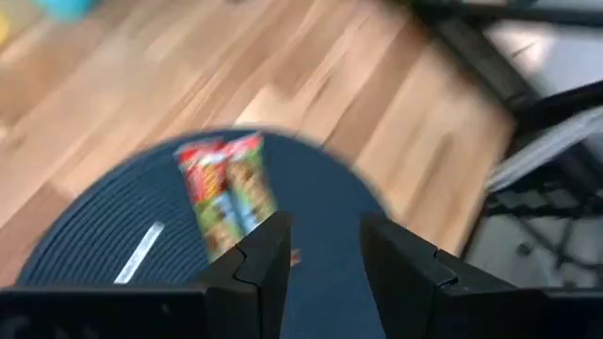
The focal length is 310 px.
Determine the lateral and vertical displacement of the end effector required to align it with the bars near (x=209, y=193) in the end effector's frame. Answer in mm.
The in-plane displacement from the gripper axis to the bars near (x=209, y=193) amounts to 96 millimeters left and 57 millimeters down.
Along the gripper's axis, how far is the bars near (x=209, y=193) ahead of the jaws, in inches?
The bars near (x=209, y=193) is 6.1 inches ahead.
